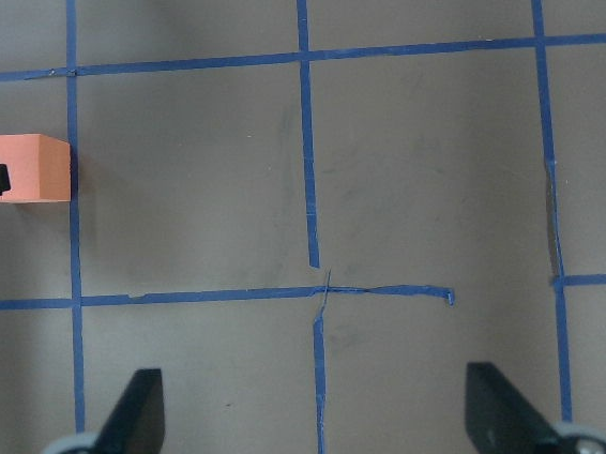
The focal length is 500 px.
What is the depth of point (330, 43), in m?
0.51
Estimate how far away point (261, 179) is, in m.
0.51
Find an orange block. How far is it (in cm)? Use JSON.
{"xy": [34, 159], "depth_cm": 45.7}
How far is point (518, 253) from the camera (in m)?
0.49
